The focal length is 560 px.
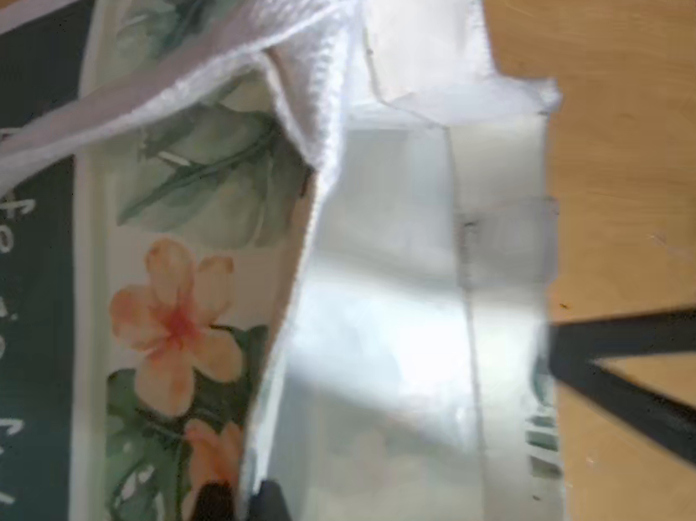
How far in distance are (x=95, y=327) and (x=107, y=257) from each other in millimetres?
17

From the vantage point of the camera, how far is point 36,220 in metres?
0.141

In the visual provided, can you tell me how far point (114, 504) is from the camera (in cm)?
12.7

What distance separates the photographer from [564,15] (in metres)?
0.611

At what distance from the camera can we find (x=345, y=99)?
0.330ft

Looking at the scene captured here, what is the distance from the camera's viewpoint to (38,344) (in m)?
0.139

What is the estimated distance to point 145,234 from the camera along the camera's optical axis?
13.1 cm

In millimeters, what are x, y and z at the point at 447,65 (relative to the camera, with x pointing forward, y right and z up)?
(185, 30, 59)

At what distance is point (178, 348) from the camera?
12.6cm

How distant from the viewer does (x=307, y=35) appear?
0.099 meters

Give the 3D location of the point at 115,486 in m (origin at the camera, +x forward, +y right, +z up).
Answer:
(0.128, -0.054, -0.048)

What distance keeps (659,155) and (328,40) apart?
0.644 meters

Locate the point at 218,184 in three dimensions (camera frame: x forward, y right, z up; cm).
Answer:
(12.6, -3.0, 1.7)

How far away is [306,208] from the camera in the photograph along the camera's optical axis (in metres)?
0.100

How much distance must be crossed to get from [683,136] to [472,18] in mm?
601
